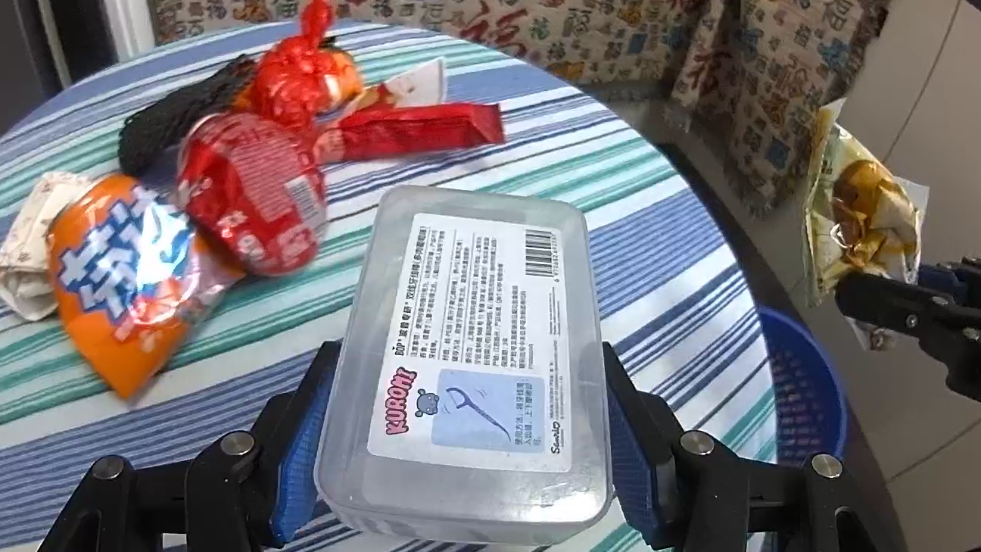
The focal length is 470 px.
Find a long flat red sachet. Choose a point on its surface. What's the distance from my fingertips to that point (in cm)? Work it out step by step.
Where the fingertips would meet: at (464, 352), depth ≈ 13.1 cm
Long flat red sachet: at (416, 129), depth ≈ 28.8 cm
Ahead = object depth - fingertip depth = 28.8 - 13.1 = 15.7 cm
Right of the fingertips ≈ -3.0 cm
Down from the fingertips ≈ -9.7 cm
Total distance = √(ahead² + right² + down²) = √(15.7² + (-3.0)² + (-9.7)²) = 18.7 cm
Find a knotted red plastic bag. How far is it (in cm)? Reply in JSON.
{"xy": [301, 77], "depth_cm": 27.9}
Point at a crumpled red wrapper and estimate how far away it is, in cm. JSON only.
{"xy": [256, 191], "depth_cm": 20.8}
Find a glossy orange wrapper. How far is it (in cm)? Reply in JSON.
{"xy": [128, 282], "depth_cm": 16.0}
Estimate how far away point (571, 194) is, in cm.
30.3
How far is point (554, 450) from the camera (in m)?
0.087
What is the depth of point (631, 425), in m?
0.082
